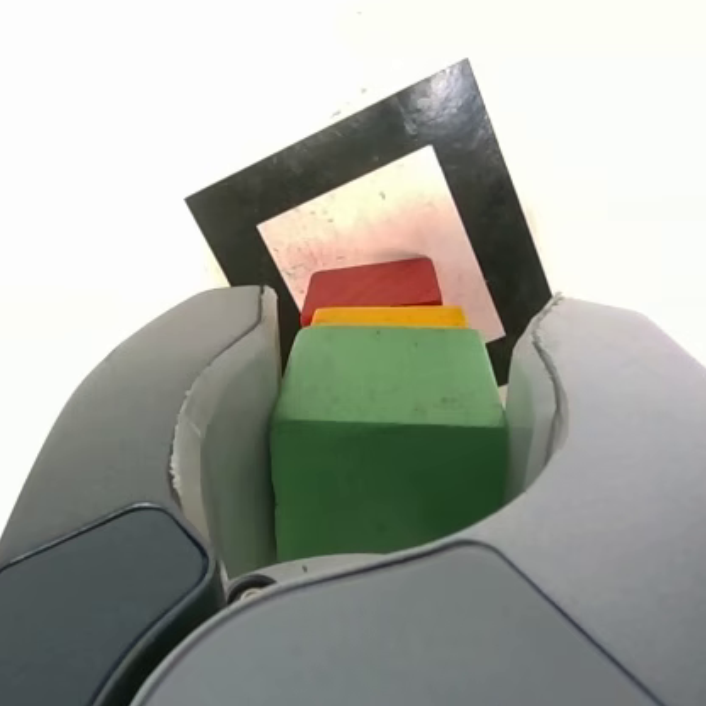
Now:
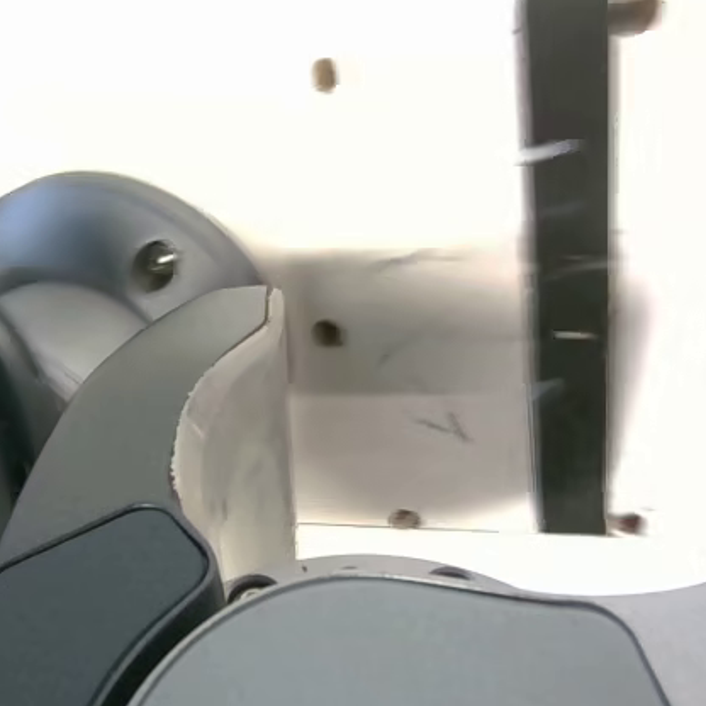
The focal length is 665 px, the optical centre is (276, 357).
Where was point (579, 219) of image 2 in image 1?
out of view
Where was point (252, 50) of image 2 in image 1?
out of view
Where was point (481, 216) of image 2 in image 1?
out of view
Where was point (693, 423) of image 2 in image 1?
out of view
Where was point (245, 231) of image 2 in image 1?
out of view
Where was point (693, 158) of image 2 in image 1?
out of view
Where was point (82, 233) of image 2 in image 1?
out of view
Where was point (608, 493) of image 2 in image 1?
out of view
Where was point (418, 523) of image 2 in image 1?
out of view
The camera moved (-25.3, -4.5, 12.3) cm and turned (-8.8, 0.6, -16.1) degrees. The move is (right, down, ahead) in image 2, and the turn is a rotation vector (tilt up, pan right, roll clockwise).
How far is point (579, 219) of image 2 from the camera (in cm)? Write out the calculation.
In image 1: out of view, so can't triangulate
Depth by eye ≈ 15.4 cm
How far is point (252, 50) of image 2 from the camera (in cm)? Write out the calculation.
In image 1: out of view, so can't triangulate
Depth by eye ≈ 15.3 cm
